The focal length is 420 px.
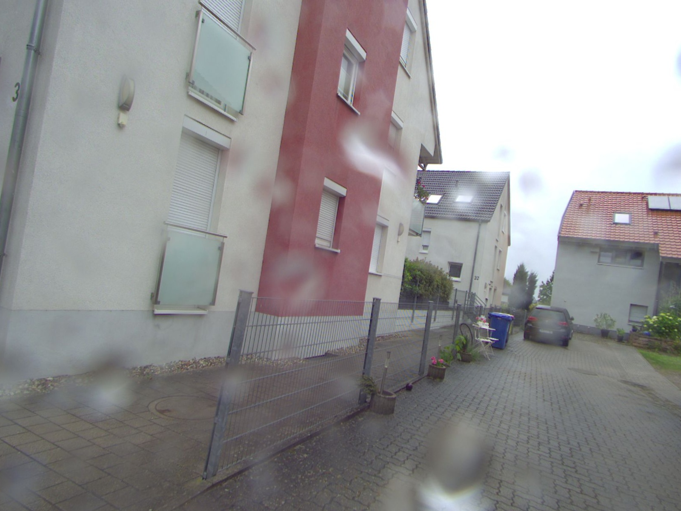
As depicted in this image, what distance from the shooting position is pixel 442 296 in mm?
18185

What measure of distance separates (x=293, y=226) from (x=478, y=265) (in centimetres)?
1962

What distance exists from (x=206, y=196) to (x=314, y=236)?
7.02 ft

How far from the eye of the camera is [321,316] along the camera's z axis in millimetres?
8318

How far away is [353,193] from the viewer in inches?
350

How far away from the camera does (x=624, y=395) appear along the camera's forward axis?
875cm

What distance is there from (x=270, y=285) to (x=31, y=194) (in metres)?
3.67

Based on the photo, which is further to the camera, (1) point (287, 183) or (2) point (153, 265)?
(1) point (287, 183)

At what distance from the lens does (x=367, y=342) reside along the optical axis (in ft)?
35.7

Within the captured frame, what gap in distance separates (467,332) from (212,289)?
627 cm

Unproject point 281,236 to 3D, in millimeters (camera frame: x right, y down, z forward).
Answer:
(-1017, -304, 7294)

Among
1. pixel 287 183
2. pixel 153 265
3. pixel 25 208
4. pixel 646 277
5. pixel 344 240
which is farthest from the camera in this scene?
pixel 646 277

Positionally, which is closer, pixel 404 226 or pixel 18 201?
pixel 18 201

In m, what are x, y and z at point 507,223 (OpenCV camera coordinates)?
(12.83, -2.34, 31.73)

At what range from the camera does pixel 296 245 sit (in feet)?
24.1

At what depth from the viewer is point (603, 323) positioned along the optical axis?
25.0 m

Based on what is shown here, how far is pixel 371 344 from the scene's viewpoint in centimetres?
1067

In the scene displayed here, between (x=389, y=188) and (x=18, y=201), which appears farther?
(x=389, y=188)

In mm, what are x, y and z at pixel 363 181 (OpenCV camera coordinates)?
(501, -1561, 9291)

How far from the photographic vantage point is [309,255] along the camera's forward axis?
7.73 meters

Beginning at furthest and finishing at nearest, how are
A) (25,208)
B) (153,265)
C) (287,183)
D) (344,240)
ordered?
(344,240)
(287,183)
(153,265)
(25,208)

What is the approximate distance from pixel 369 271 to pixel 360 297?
0.69 m

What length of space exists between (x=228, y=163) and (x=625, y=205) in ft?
99.2
